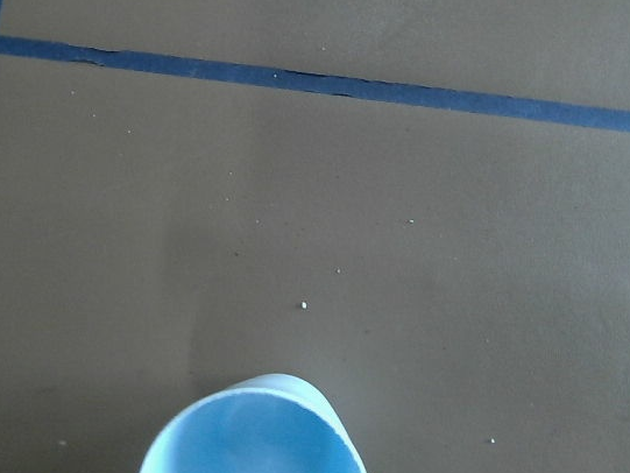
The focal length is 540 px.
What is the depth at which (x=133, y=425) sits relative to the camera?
257mm

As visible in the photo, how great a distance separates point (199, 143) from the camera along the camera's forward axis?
0.27 metres

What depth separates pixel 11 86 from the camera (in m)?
0.27

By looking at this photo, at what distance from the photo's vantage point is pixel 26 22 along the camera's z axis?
0.27m

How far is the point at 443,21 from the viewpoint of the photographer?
0.873ft

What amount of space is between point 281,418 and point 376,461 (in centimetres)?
4.8

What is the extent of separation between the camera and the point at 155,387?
25.8 centimetres

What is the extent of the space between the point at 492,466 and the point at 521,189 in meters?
0.13

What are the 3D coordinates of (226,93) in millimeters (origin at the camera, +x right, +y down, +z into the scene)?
(-44, -71, 267)

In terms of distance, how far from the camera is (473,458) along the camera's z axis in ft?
0.83

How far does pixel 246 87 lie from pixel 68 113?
9.2 cm

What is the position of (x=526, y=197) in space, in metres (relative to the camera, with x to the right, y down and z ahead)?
(0.101, -0.019, 0.260)

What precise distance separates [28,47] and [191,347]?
0.578 feet

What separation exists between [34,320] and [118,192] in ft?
0.25

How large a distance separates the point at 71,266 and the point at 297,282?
113 mm

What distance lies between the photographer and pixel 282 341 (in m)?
0.26

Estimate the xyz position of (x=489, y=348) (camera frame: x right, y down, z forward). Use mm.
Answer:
(81, 52, 256)

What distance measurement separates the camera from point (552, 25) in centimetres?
26.5
